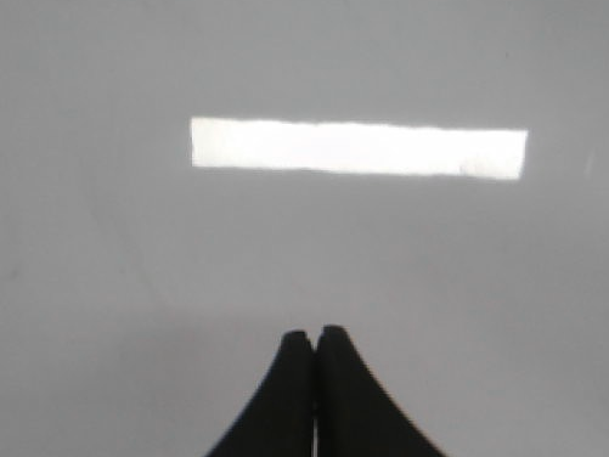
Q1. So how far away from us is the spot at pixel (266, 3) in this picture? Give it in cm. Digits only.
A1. 21.5

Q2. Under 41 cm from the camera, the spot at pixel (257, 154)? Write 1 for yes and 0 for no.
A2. 1

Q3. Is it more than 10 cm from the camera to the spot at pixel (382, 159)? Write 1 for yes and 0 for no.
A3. 1

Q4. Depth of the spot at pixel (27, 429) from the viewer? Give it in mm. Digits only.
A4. 190

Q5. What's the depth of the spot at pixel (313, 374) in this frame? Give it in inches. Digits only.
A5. 3.8

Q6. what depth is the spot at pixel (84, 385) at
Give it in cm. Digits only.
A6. 19.3

